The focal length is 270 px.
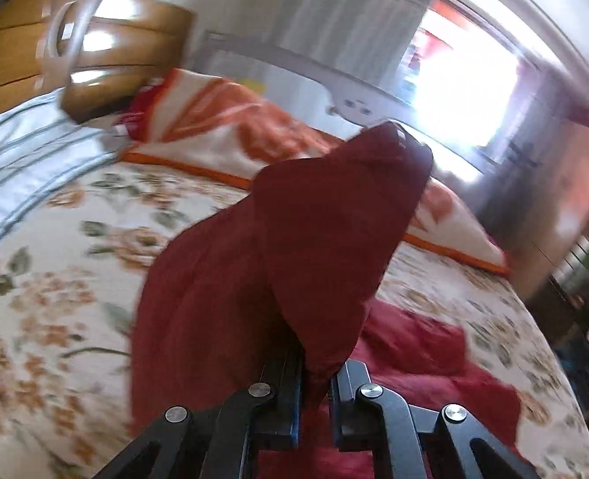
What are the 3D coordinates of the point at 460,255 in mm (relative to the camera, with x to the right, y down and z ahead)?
(631, 48, 916)

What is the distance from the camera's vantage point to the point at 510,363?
0.453 metres

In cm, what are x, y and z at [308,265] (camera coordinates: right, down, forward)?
(0.4, 0.8, 8.4)

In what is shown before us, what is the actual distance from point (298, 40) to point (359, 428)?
2347 mm

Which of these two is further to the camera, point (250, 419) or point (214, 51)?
point (214, 51)

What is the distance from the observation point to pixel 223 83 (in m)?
0.876

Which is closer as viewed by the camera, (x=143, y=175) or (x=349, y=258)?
(x=349, y=258)

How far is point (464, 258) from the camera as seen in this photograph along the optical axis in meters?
0.928

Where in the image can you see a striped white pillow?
(15,155)

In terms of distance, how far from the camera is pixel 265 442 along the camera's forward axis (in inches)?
2.37

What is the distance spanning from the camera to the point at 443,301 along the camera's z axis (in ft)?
1.974

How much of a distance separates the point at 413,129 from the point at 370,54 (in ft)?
2.446

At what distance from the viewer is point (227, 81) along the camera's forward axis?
0.893 m

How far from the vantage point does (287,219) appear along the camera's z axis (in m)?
0.087

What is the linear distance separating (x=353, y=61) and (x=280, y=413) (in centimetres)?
227.3

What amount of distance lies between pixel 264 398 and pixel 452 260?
101.9cm

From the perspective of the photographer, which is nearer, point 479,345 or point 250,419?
point 250,419

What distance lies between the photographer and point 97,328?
223mm
